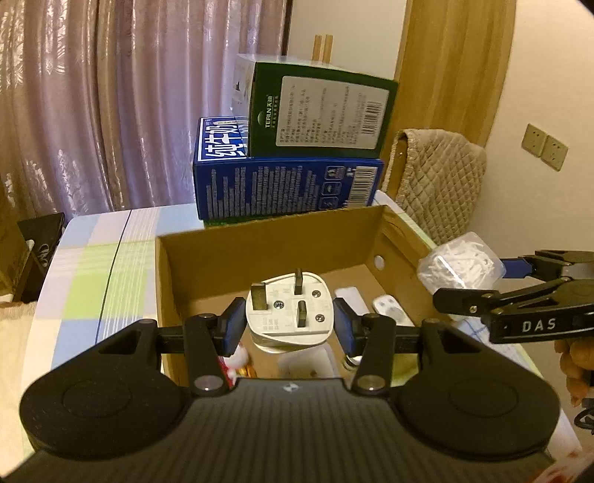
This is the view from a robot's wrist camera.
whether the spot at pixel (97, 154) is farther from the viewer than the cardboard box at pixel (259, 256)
Yes
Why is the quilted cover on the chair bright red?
The quilted cover on the chair is actually beige, not red.
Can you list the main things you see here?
There is a black gripper holding a white plug adapter, an open brown box, blue and green boxes, a checked tablecloth, a chair with a quilted cover, shiny curtains, a second gripper with a clear container of white items, and part of a person's hand.
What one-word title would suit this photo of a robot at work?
Gripping
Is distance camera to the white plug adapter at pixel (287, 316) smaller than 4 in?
No
